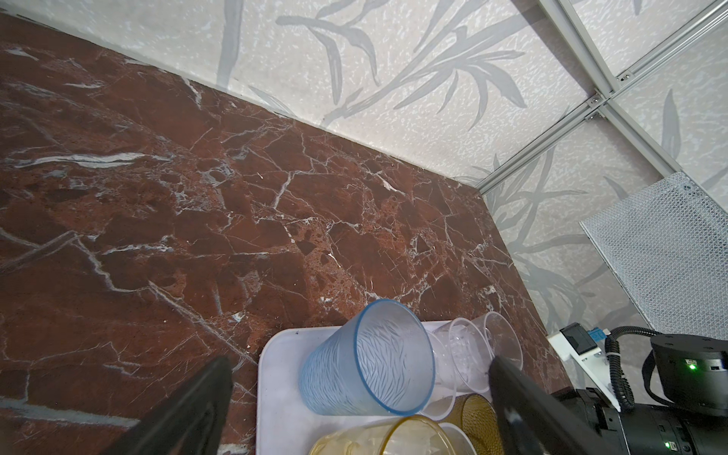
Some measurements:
From where this photo was taken, how far away is the spot at pixel (369,261)?
A) 91.9 centimetres B) 44.1 centimetres
=> B)
From where this photo was taken, how far away is the spot at pixel (489,441)?
A) 59.9 centimetres B) 115.8 centimetres C) 31.0 centimetres D) 16.0 centimetres
=> C)
From where this photo was taken, how far away is the spot at pixel (433,312)?
A) 46.6 centimetres B) 26.2 centimetres
=> A)
From where this photo was taken, how far away is the spot at pixel (644,277)?
A) 103.1 centimetres B) 54.7 centimetres
=> B)
